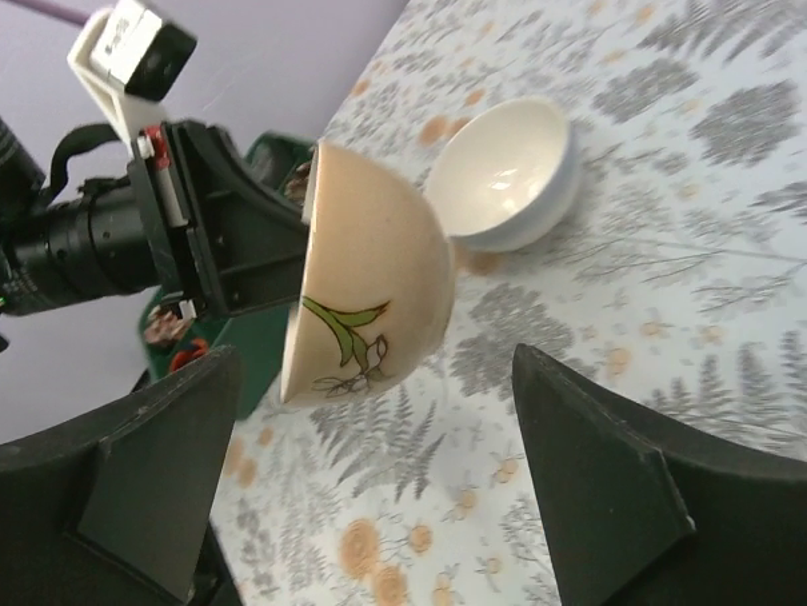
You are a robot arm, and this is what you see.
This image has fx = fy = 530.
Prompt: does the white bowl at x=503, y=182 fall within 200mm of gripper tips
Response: nope

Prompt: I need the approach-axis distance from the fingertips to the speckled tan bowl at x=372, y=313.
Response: 3.4cm

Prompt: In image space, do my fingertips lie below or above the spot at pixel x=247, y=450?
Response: above

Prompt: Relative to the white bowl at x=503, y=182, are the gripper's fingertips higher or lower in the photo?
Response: lower

